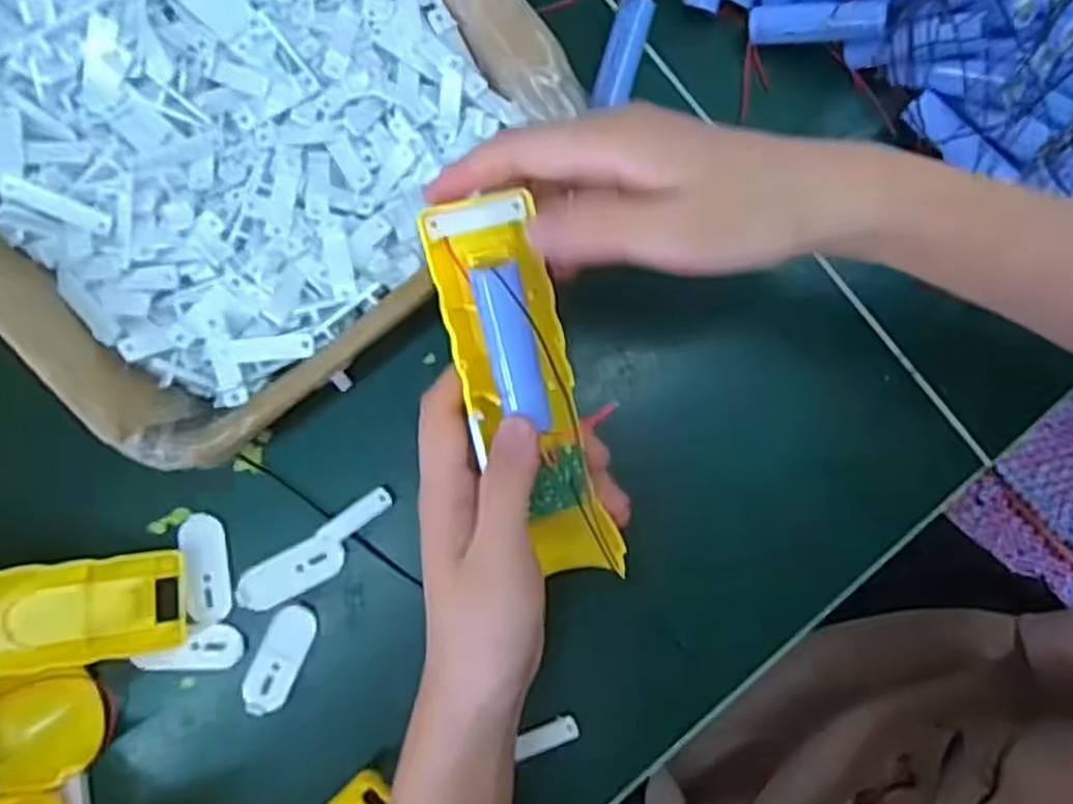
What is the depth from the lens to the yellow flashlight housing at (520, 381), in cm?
31.1
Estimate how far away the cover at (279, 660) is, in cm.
36.2
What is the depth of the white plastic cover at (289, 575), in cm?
36.6
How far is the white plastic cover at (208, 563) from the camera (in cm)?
36.1
